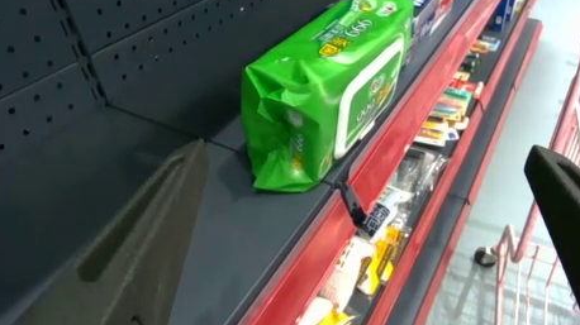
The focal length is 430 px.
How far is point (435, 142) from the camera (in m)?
1.02
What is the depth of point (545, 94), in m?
2.03
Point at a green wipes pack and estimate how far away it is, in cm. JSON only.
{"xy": [333, 81], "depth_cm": 29.9}
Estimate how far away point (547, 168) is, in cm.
11.7
